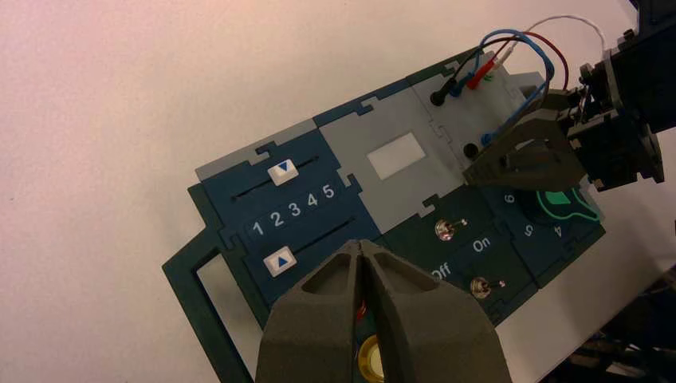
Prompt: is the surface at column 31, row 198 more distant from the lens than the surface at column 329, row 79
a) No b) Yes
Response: a

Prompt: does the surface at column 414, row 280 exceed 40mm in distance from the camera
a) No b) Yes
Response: b

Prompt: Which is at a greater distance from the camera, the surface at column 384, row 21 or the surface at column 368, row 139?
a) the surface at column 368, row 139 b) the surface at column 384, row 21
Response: b

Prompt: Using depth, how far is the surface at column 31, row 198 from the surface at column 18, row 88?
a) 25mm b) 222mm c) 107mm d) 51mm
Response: c

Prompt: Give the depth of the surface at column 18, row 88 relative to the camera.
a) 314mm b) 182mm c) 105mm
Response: a

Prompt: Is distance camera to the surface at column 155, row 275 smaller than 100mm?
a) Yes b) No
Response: b

